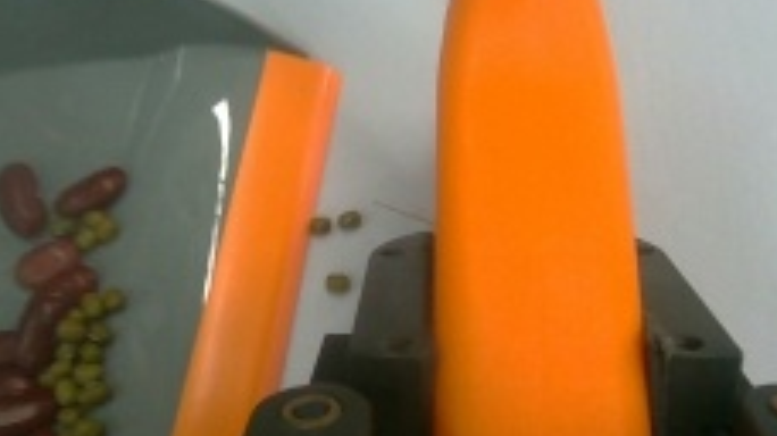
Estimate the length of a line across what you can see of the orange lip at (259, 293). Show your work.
Real size ≈ 1.7 cm
Edges: (210, 282), (293, 301)
Apparent size = √((293 - 210)² + (301 - 282)²) = 85 px
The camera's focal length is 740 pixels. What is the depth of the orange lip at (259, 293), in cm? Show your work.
Distance from the camera = focal length × real size / apparent size = 740 × 1.7 / 85 = 14.8 cm
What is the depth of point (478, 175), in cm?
8.8
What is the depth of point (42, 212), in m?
0.15
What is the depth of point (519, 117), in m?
0.09
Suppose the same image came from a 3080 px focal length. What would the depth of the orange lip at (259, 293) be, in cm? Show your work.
Distance from the camera = focal length × real size / apparent size = 3080 × 1.7 / 85 = 61.6 cm
